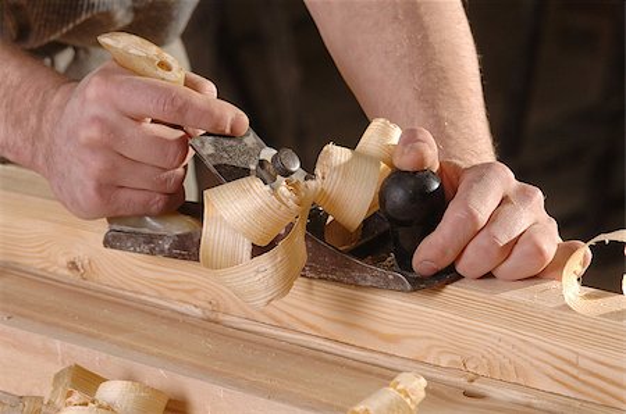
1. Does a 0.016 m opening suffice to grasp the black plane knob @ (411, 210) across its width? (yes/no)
No
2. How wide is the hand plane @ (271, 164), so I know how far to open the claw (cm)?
Roughly 6.4 cm
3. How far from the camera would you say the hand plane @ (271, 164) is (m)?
Roughly 1.082 m
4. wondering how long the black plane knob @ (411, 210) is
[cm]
Roughly 5.9 cm
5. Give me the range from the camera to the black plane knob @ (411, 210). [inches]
Roughly 41.7 in
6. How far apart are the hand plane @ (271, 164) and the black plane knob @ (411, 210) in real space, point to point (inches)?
Roughly 3.5 in
